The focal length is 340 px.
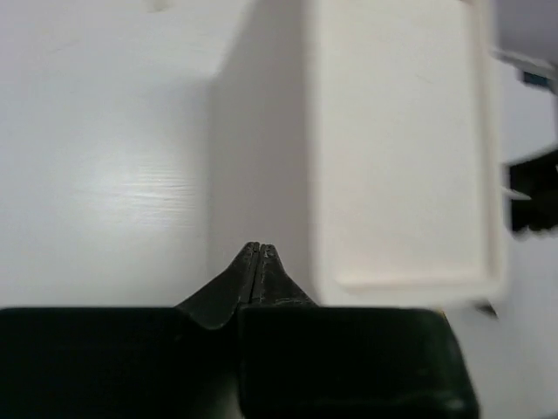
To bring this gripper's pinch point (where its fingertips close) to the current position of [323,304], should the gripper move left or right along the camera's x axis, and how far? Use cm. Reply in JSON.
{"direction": "right", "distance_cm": 3.3}

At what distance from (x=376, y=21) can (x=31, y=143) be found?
36.1 cm

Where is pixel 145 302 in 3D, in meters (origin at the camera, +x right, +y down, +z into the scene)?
(-0.148, 0.104, 0.396)

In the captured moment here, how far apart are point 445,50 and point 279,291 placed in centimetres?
26.2

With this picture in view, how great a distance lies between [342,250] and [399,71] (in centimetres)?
13.7

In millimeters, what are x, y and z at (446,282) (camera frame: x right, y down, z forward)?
(127, 51, 248)

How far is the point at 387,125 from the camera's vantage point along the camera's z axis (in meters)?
0.238

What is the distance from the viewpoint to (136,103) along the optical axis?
40.7cm

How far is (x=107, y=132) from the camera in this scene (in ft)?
1.292

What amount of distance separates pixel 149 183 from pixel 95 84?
0.129m

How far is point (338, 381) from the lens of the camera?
3.0 cm

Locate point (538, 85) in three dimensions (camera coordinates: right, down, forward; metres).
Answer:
(0.543, -0.259, 0.691)

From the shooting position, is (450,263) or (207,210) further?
(207,210)

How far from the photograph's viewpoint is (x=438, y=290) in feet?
0.770

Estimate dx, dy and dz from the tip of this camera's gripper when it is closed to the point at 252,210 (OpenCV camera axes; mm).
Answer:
(-11, -18, 136)

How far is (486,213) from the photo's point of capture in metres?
0.267

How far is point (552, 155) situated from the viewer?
1.298ft

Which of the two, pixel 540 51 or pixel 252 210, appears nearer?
pixel 252 210

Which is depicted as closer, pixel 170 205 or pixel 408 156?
pixel 408 156

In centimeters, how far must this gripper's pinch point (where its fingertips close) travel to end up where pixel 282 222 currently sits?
7.9

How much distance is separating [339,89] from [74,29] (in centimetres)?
34.1

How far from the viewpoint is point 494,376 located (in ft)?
1.934

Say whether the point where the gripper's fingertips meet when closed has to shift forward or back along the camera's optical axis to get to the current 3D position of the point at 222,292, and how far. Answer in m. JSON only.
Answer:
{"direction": "back", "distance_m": 0.059}

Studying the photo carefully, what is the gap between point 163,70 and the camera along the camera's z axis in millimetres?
421

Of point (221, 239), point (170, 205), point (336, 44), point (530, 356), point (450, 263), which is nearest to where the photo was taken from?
point (336, 44)

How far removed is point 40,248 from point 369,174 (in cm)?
34.6

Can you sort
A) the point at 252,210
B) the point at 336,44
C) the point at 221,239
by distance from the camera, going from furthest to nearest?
the point at 221,239 > the point at 252,210 > the point at 336,44
